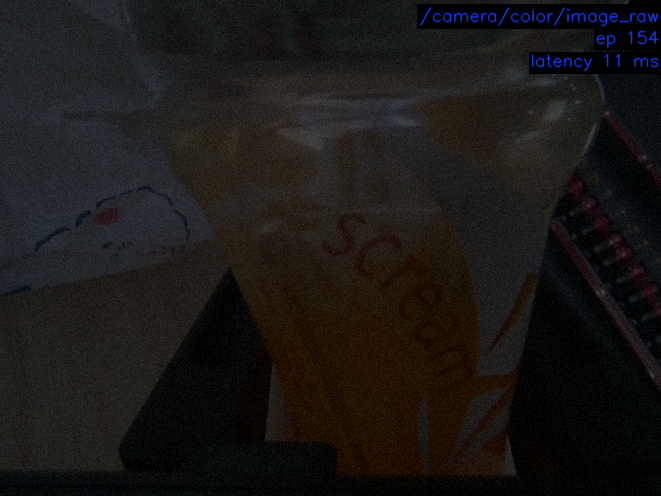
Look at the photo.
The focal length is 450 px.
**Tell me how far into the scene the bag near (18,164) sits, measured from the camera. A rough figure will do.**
6 inches.

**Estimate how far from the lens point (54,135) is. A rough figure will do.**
6 inches.

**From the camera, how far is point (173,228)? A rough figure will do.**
8 inches.

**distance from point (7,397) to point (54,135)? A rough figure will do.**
4 inches.

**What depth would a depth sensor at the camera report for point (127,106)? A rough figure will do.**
11 inches.

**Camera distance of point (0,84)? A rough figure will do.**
10 inches.

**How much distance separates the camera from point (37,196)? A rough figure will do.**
6 inches.

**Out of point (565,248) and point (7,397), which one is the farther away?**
Point (565,248).

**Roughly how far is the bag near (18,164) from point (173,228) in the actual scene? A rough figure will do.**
3 inches.

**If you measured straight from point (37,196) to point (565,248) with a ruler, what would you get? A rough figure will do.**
79 inches.

